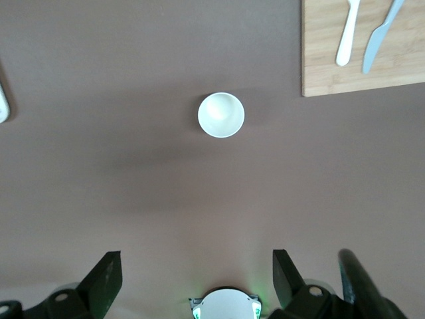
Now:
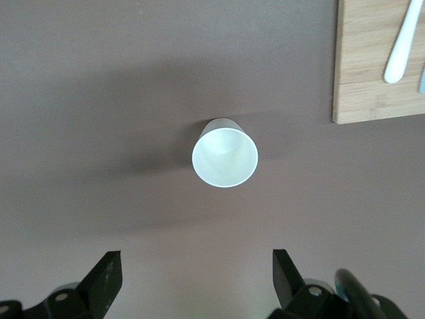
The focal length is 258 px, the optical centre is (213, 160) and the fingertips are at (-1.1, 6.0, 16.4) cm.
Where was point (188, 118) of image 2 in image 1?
[195, 92]
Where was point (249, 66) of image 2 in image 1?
[239, 53]
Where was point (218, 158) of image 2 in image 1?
[217, 122]
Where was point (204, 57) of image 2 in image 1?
[207, 46]
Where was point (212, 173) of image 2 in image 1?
[213, 129]
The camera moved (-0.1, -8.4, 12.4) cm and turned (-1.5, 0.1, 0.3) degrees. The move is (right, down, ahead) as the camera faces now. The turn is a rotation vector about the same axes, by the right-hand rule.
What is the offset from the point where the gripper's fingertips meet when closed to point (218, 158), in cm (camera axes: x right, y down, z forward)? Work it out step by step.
Match in image 1: (217, 122)
Lens distortion: small
With the camera's turn undone = (217, 122) rotated by (1.5, -0.1, -0.3) degrees = (216, 115)
Disparity in y = 115 - 158 = -43 px
Pixels from centre = 115 - 160 = -45 px
Depth = (focal length * move down - pixels from centre * move ahead) / disparity = (258 * (-8.4) - (-45) * 12.4) / (-43) = (-2167.2 - (-558)) / (-43) = -1609.2 / (-43) = 37.4 cm
Right of the camera = (x - centre x) * depth / focal length = (218 - 213) * 37.4 / 258 = 0.7 cm
Down from the camera = (y - centre y) * depth / focal length = (158 - 160) * 37.4 / 258 = -0.3 cm
From the fingertips = (right, down, depth) - fingertips = (0.7, -0.3, 37.4) - (-1.1, 6.0, 16.4) = (1.8, -6.3, 21.0) cm
Between the fingers? no
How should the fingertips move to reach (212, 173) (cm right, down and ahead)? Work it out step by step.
Match in image 1: (213, 129)
Lens distortion: small
With the camera's turn undone = (213, 129) rotated by (1.5, -0.1, -0.3) degrees = (212, 122)
Disparity in y = 122 - 173 = -51 px
Pixels from centre = 122 - 160 = -38 px
Depth = (focal length * move down - pixels from centre * move ahead) / disparity = (258 * (-8.4) - (-38) * 12.4) / (-51) = (-2167.2 - (-471.2)) / (-51) = -1696 / (-51) = 33.3 cm
Right of the camera = (x - centre x) * depth / focal length = (212 - 213) * 33.3 / 258 = -0.1 cm
Down from the camera = (y - centre y) * depth / focal length = (173 - 160) * 33.3 / 258 = 1.7 cm
From the fingertips = (right, down, depth) - fingertips = (-0.1, 1.7, 33.3) - (-1.1, 6.0, 16.4) = (1.0, -4.3, 16.9) cm
Between the fingers? no
